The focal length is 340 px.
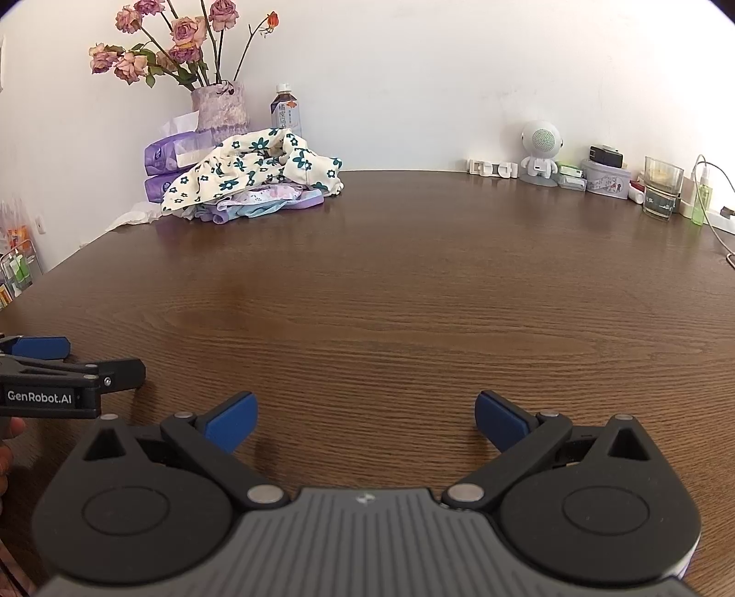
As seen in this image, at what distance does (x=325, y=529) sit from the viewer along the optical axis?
0.047 metres

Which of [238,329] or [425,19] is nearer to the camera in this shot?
[238,329]

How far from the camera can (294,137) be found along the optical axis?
1.685 ft

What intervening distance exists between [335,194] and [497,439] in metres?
0.486

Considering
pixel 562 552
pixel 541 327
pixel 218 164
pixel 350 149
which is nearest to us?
pixel 562 552

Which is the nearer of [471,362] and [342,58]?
[471,362]

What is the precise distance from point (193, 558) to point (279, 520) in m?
0.017

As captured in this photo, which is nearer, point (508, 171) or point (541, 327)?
point (541, 327)

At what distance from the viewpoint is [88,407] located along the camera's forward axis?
0.421 feet

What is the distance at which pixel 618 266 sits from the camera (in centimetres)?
29.0

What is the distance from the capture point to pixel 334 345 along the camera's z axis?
0.213 meters

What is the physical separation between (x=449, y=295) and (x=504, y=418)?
0.159 metres

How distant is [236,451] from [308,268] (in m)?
0.192

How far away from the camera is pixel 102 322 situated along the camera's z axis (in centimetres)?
25.1

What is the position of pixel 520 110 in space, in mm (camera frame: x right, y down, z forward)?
(324, -423, 584)

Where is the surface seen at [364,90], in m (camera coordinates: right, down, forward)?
(-0.006, -0.471, 0.627)

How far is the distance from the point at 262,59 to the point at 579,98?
712mm

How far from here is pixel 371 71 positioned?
1.970ft

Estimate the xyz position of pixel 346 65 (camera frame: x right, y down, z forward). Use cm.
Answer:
(-4.5, -52.4, 60.1)

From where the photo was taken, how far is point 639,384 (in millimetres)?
160

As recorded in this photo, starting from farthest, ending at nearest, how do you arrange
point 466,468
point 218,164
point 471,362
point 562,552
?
point 218,164
point 471,362
point 466,468
point 562,552

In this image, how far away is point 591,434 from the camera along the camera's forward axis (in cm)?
7.5
